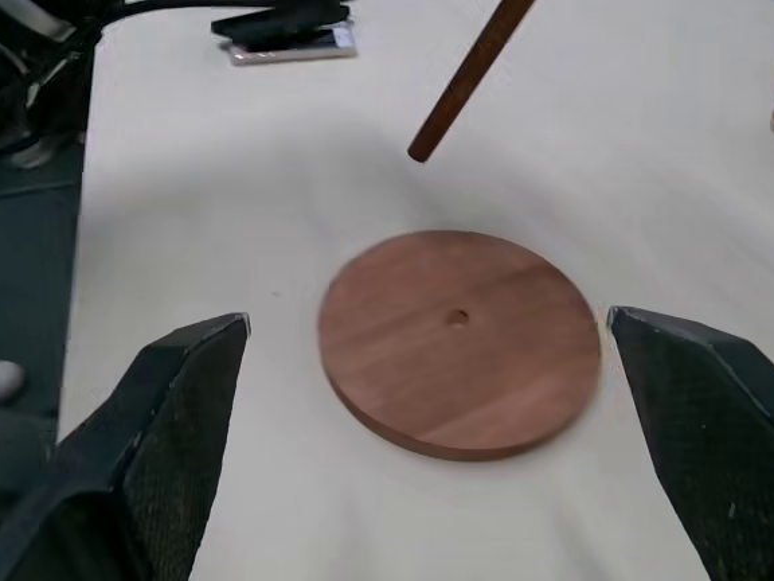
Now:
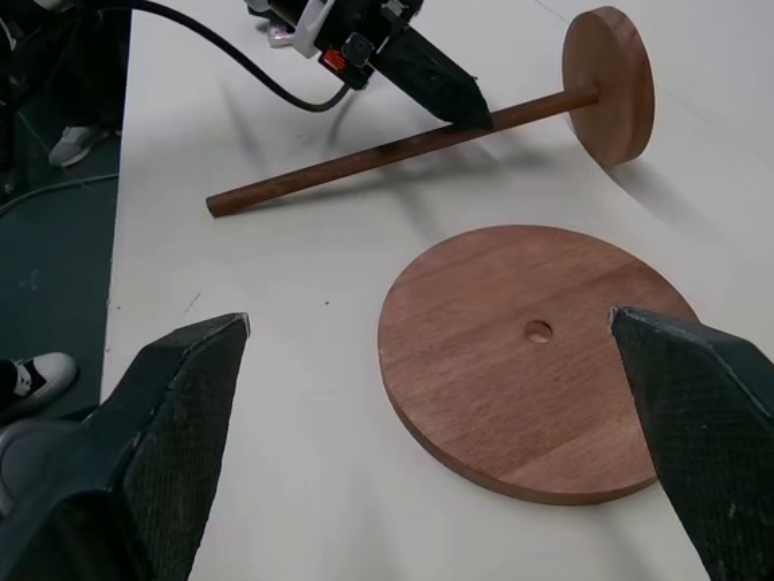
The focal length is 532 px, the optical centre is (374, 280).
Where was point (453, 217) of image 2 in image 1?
[391, 222]
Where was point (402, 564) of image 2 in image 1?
[333, 511]
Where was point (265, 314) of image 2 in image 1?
[219, 304]
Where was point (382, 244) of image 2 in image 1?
[327, 245]
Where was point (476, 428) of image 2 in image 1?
[399, 398]
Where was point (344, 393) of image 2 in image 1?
[288, 372]
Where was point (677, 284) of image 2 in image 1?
[580, 282]
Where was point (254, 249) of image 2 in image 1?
[210, 248]
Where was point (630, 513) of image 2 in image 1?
[526, 466]
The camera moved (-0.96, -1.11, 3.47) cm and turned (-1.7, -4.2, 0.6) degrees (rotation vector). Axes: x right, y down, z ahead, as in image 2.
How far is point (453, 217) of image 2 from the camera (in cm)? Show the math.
Same point in image 1: (391, 222)
Lens distortion: small
Corrected for the turn = (391, 222) rotated by (1.7, 4.2, -0.6) degrees = (430, 205)
Shift in x = 430 - 453 = -23 px
Pixels from centre = 430 - 374 = 56 px
Depth = (focal length · move right - pixels from centre · move ahead) / shift = (532 · (-0.96) - 56 · 3.47) / (-23) = (-510.72 - 194.32) / (-23) = -705.04 / (-23) = 30.7 cm
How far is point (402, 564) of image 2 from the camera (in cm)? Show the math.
Same point in image 1: (333, 511)
Lens distortion: small
Corrected for the turn = (333, 511) rotated by (1.7, 4.2, -0.6) degrees = (375, 492)
Shift in y = 492 - 564 = -72 px
Pixels from centre = 492 - 280 = 212 px
Depth = (focal length · move down - pixels from centre · move ahead) / shift = (532 · (-1.11) - 212 · 3.47) / (-72) = (-590.52 - 735.64) / (-72) = -1326.16 / (-72) = 18.4 cm
